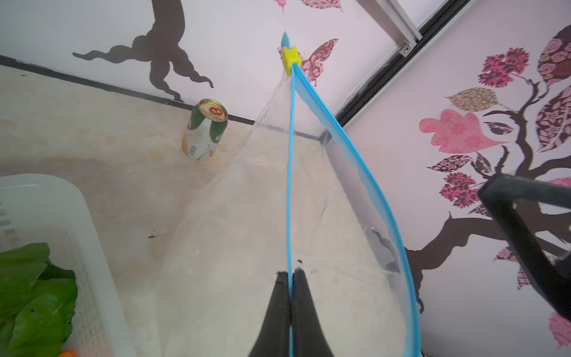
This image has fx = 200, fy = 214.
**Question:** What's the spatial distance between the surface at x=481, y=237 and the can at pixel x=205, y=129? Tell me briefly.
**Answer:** That's roughly 66.8 cm.

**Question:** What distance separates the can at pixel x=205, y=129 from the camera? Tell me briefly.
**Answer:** 36.4 cm.

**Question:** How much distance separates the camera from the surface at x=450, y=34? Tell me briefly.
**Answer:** Somewhere near 55.6 cm.

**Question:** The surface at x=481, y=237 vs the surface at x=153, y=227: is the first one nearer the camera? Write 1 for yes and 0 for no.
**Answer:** 0

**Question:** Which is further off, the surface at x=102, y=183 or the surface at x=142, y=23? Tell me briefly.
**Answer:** The surface at x=142, y=23 is the farther one.

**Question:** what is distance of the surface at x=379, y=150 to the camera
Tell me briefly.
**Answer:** 68.8 cm.

